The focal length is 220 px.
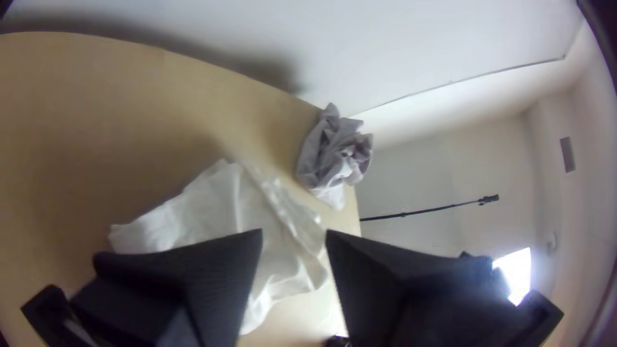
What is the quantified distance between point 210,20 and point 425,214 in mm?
1521

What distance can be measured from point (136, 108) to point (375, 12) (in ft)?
1.748

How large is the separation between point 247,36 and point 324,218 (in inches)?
19.35

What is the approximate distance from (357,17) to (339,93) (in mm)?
398

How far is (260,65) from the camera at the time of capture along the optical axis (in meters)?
0.570

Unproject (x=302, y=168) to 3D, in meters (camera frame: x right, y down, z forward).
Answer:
(0.021, -0.020, 0.500)

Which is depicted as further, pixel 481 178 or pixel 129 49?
pixel 481 178

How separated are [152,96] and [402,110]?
1.113 metres

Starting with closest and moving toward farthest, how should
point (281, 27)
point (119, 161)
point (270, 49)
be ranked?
point (119, 161)
point (281, 27)
point (270, 49)

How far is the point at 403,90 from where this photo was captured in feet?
2.646

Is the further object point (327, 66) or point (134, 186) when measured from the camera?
point (327, 66)

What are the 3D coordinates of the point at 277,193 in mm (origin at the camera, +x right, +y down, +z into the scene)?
(-24, 23, 337)

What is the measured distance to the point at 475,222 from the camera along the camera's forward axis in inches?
44.27

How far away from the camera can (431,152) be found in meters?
1.590

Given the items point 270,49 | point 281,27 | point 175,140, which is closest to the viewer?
point 175,140

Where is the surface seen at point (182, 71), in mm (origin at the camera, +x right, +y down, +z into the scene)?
(-192, -185, 318)

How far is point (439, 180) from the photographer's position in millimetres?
1525

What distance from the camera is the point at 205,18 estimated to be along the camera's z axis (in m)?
0.352

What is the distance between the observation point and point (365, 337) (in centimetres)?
6.4

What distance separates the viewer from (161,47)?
386 millimetres

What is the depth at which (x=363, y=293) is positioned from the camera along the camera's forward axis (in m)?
0.067

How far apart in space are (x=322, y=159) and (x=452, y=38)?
0.573 m

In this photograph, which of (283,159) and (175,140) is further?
(283,159)
